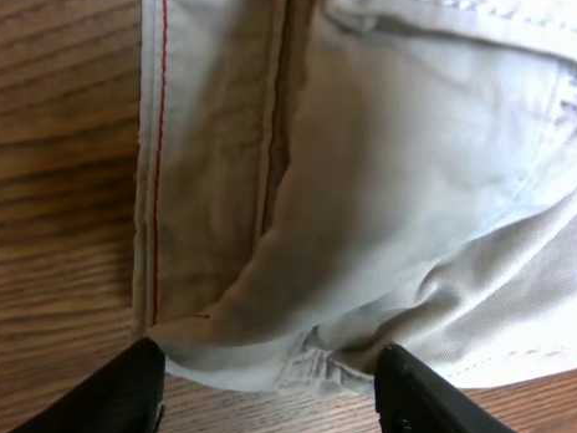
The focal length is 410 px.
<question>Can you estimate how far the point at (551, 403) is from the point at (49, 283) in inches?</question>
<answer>About 7.9 in apart.</answer>
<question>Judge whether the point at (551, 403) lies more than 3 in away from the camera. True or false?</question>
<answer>True.</answer>
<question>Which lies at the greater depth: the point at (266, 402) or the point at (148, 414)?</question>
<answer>The point at (266, 402), I'd say.</answer>
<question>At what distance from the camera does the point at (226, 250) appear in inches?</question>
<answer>It's roughly 4.9 in from the lens.</answer>
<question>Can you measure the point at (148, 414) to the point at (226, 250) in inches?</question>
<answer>Around 2.1 in.</answer>
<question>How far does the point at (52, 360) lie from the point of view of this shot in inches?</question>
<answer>Looks like 5.1 in.</answer>
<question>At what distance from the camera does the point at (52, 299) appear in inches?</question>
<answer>About 4.9 in from the camera.</answer>
